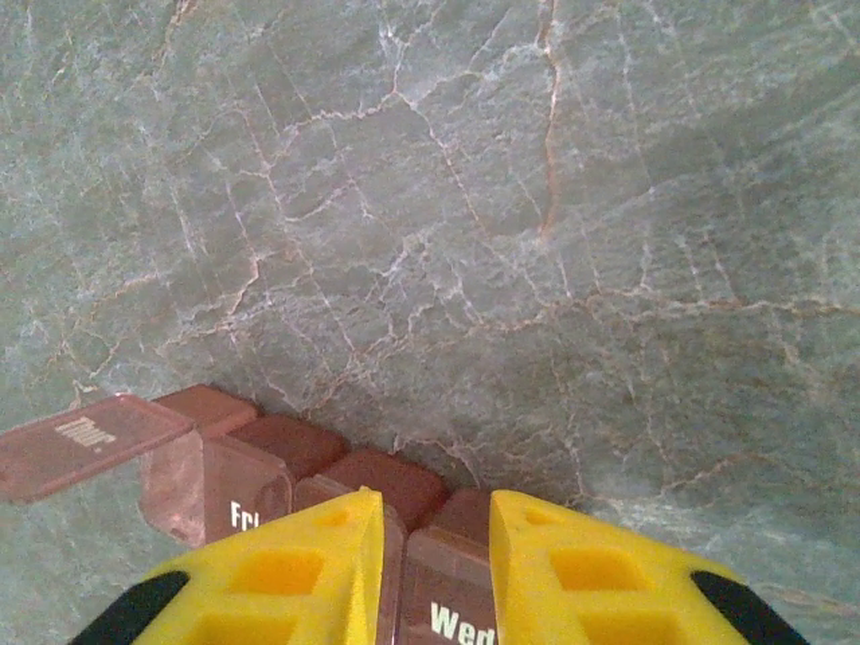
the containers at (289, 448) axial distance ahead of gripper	30 mm
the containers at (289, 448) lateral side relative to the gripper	Left
